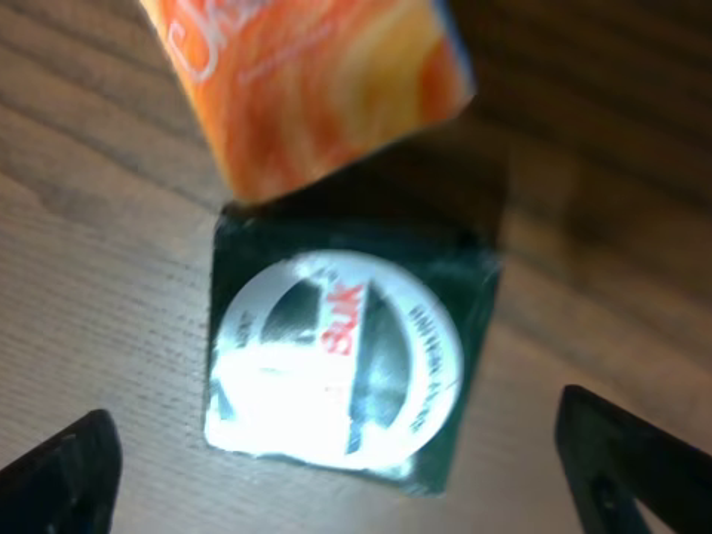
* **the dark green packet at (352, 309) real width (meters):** 0.061
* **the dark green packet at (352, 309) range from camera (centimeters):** 10.7
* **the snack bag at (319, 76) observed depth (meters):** 0.087
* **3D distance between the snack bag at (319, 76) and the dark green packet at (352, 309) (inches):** 1.9
